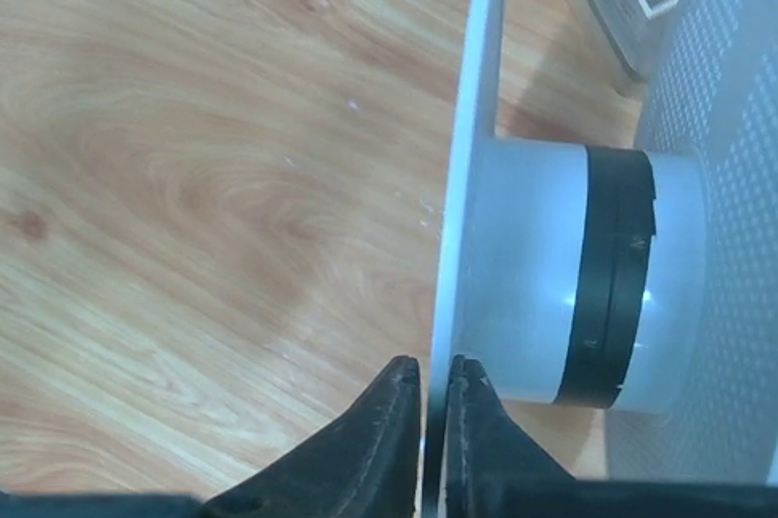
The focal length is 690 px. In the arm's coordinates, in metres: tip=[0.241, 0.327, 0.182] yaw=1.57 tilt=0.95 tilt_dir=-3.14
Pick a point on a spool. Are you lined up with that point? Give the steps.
Spool: at (534, 295)
Where the gripper would land if lowered vertically: (448, 358)
Offset right in the picture ≈ 0.026 m
Offset up in the picture ≈ 0.019 m
Picture right, in the arm's axes = (cos(yaw), sin(yaw)) = (cos(1.57), sin(1.57)) = (0.001, 1.000)
Picture up, in the arm's axes = (-sin(yaw), cos(yaw)) = (-1.000, 0.001)
Move = offset right × picture right + offset up × picture up = 0.026 × (0.001, 1.000) + 0.019 × (-1.000, 0.001) = (-0.019, 0.026) m
New position = tip + move = (0.241, 0.327) + (-0.019, 0.026) = (0.222, 0.353) m
Length of the move = √((-0.019)² + 0.026²) = 0.032 m
Lined up (within 0.02 m)? 0.032 ≥ 0.02, so no
